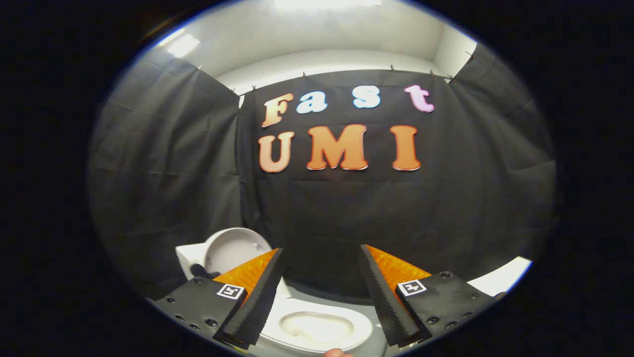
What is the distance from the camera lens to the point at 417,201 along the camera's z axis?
3.112 ft

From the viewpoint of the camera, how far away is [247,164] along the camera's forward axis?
60.65 inches

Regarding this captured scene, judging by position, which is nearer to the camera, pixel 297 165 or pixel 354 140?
pixel 354 140

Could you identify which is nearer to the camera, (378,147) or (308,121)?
(378,147)

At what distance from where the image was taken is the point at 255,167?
153.5 centimetres

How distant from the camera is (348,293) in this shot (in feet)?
3.664

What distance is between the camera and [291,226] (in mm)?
1353

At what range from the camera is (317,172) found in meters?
1.250

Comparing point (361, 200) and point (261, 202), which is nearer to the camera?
point (361, 200)

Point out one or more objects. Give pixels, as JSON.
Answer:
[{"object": "white tank", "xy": [190, 258]}, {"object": "person", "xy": [337, 352]}]

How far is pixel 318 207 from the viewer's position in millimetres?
1248

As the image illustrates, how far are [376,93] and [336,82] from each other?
41.0cm

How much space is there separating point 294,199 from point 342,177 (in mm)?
465

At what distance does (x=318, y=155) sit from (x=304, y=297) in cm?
171.1

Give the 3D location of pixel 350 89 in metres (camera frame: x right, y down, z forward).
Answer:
(0.256, -0.915, 1.153)

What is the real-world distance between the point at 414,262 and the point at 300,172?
4.124 ft

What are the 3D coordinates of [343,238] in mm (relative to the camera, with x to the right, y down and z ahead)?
(171, 510, 1162)

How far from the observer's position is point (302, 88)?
4.398 ft
